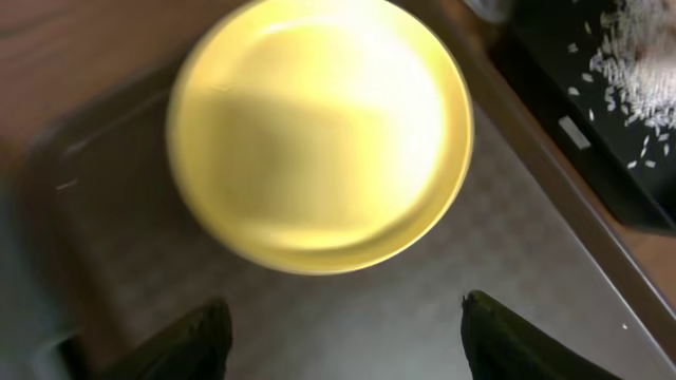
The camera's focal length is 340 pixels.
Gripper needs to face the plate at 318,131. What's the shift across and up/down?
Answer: left by 14 millimetres and up by 7 millimetres
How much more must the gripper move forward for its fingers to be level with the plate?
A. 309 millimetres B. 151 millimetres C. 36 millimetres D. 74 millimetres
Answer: B. 151 millimetres
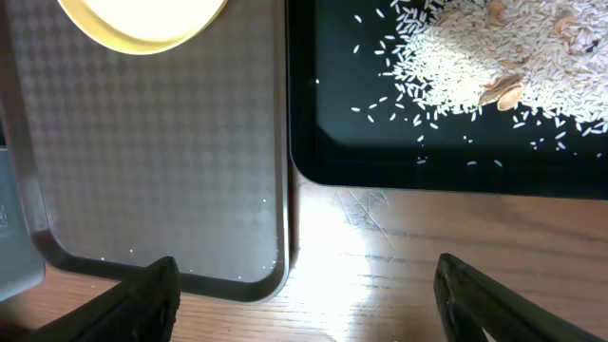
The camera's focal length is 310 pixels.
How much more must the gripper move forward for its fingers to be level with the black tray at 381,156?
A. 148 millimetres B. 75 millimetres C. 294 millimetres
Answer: A. 148 millimetres
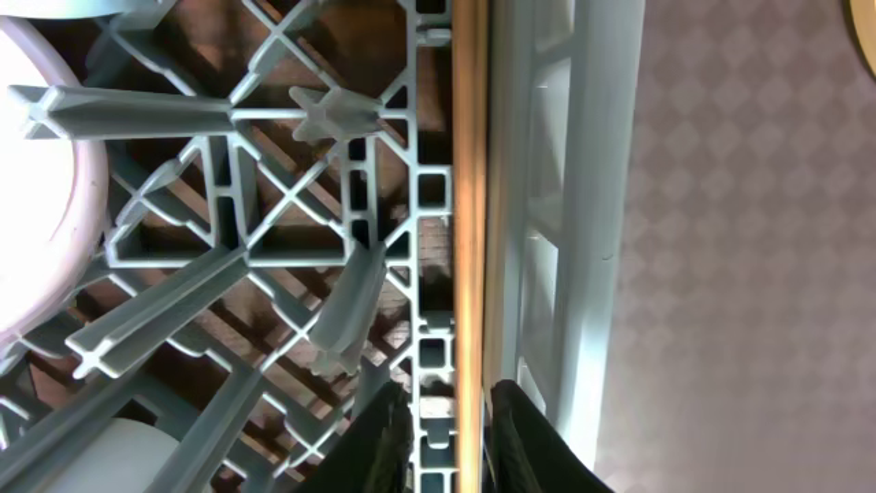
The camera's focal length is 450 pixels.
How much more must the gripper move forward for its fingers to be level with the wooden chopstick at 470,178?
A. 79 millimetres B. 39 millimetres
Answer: A. 79 millimetres
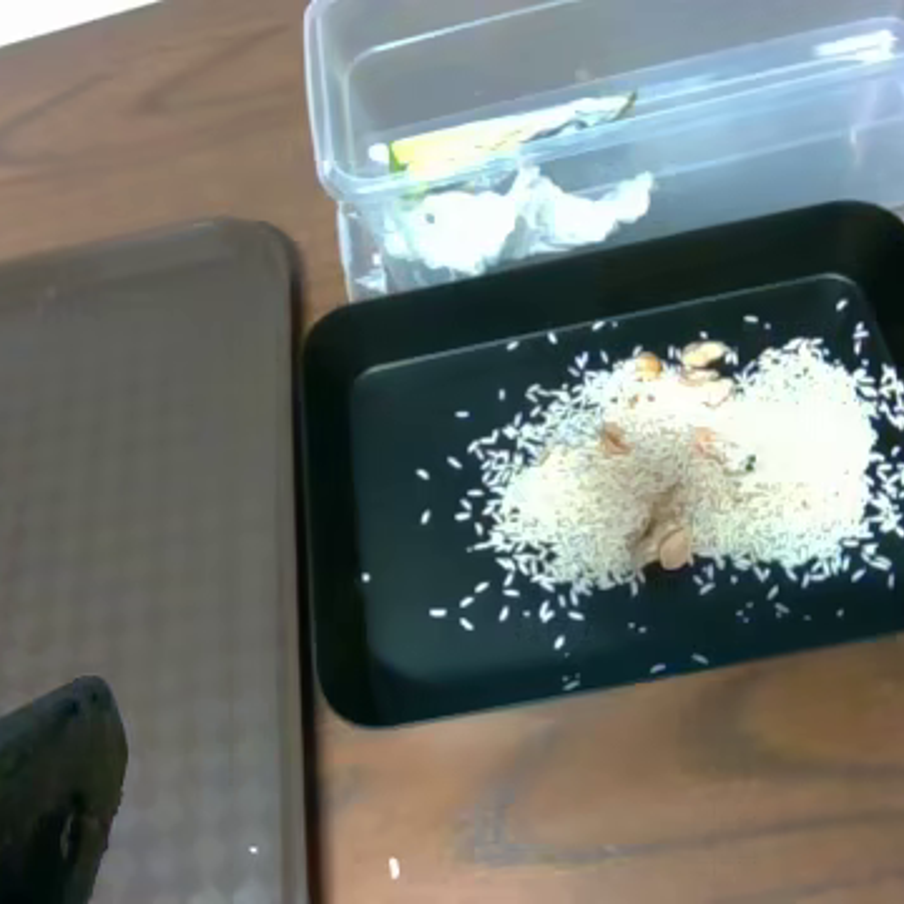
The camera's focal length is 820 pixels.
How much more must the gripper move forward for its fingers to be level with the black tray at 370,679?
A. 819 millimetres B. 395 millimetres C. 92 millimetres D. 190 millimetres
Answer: D. 190 millimetres
